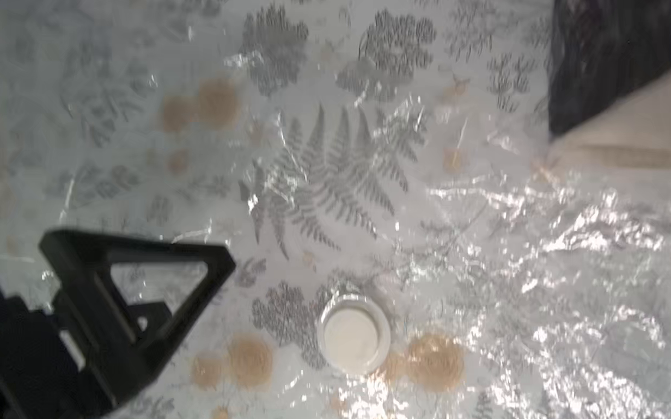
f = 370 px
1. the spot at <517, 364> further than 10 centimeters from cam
Yes.
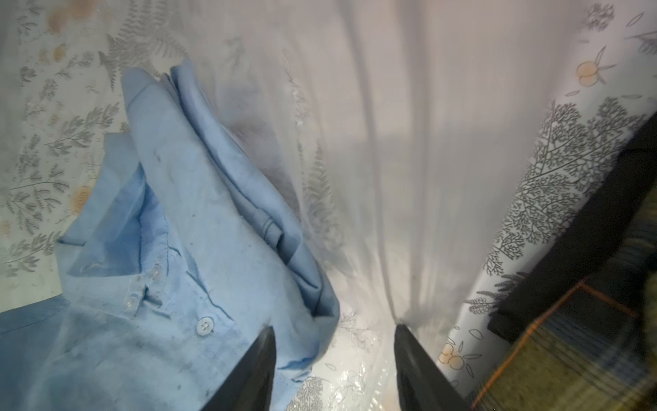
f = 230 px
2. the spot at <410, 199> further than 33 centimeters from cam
No.
